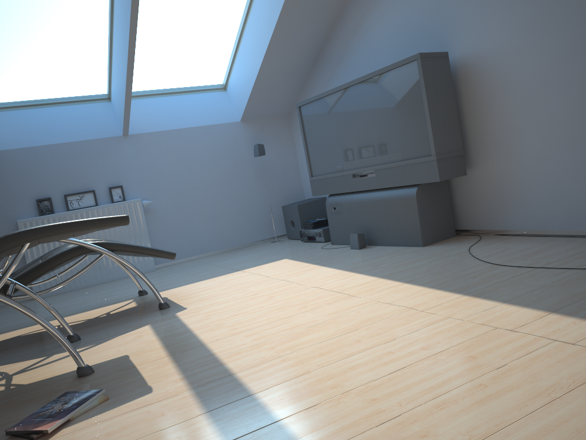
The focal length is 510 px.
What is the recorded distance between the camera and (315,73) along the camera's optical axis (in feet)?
18.8

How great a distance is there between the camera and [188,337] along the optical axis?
105 inches

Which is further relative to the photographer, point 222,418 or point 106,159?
point 106,159

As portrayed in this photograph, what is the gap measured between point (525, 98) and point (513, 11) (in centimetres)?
59

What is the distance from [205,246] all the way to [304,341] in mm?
3825

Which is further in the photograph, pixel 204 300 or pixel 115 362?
pixel 204 300

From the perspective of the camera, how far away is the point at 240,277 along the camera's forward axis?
13.7 feet

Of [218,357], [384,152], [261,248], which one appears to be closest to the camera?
[218,357]

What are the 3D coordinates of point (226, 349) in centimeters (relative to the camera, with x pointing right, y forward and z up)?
(-31, 235, -60)

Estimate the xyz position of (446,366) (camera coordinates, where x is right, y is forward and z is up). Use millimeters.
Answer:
(521, 1720, -496)

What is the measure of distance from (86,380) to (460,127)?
3207 mm

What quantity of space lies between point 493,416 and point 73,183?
4.91 m

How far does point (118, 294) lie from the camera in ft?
14.6

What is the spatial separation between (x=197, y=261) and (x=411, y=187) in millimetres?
2670

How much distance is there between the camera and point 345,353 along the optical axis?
6.59 ft

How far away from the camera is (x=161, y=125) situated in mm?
5727

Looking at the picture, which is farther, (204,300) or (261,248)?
(261,248)

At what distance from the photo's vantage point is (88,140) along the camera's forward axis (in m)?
5.35

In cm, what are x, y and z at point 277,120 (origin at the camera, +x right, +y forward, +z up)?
(-19, 635, 124)

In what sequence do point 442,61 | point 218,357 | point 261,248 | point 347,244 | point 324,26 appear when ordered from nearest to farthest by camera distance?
point 218,357, point 442,61, point 347,244, point 324,26, point 261,248

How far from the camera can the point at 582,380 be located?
1.46 metres

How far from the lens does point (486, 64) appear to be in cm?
370

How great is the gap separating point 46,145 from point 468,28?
4.12m
